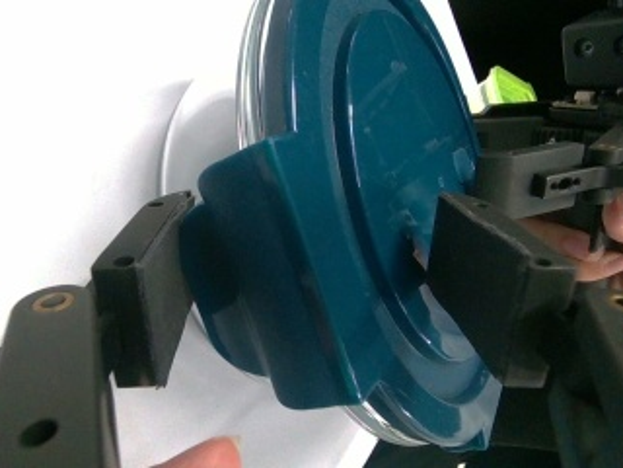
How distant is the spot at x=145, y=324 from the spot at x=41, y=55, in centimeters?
~9.6cm.
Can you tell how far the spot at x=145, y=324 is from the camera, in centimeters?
~7.1cm.
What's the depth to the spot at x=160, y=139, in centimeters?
~14.4cm.
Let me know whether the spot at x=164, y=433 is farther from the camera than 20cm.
No.
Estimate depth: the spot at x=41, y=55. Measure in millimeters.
~117mm.
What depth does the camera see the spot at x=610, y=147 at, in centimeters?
~15.3cm.
